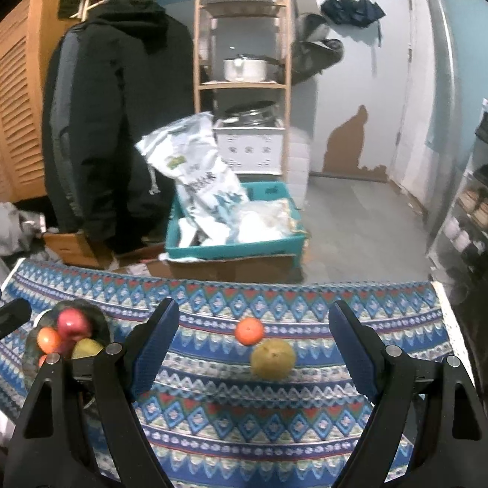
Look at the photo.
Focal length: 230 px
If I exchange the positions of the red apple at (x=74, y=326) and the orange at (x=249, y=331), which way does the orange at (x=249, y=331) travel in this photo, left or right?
left
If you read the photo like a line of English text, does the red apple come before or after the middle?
before
